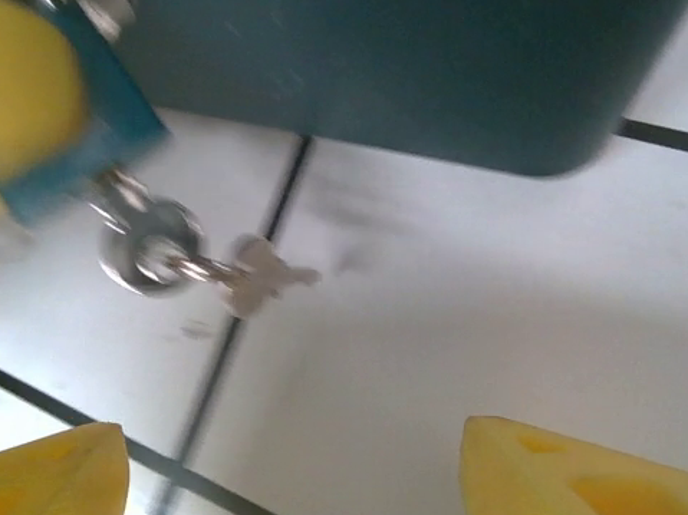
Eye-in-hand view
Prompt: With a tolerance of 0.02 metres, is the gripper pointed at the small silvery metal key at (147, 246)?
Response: no

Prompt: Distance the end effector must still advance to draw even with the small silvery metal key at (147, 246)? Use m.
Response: 0.006 metres.

